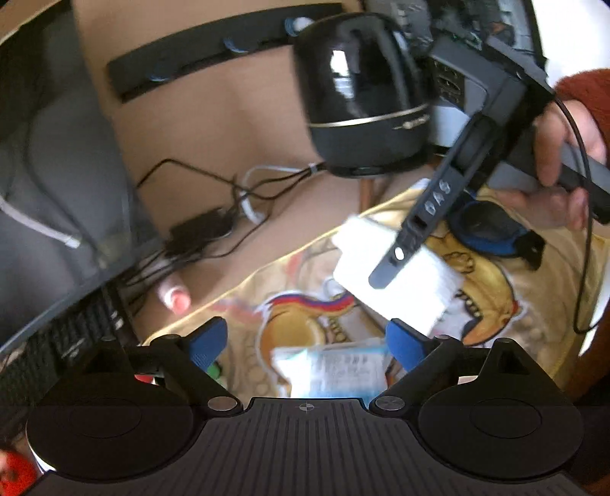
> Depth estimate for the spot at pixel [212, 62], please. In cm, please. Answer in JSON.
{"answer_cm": 39.6}
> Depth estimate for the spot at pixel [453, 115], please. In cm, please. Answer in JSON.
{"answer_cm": 43.0}
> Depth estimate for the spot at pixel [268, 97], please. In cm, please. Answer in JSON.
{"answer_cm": 48.1}
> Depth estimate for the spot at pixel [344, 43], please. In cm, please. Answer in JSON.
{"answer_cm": 31.2}
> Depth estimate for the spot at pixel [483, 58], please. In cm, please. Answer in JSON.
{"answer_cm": 11.7}
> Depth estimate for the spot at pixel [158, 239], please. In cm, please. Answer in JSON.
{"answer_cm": 32.6}
